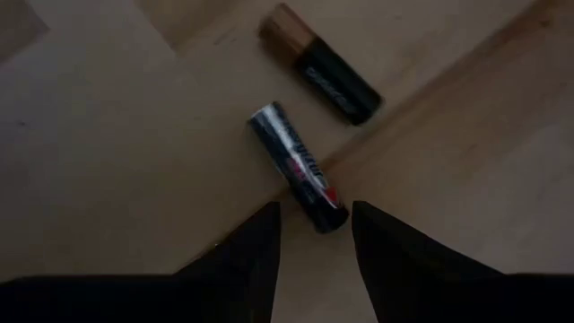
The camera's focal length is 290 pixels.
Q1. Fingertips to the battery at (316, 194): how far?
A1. ~1.2cm

